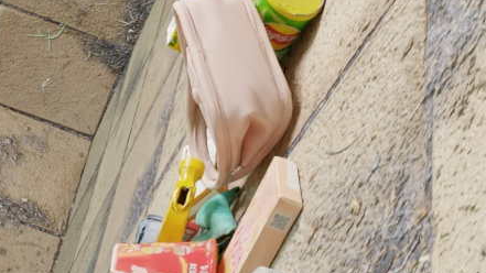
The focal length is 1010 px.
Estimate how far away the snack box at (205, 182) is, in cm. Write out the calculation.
Opposite edges: (186, 143), (193, 217)
Physical span ~ 10.0 cm
Span in pixels = sqrt((193 - 186)**2 + (217 - 143)**2) = 74 px
Depth = focal length * physical span / span in pixels = 1010 * 10.0 / 74 = 136.5 cm
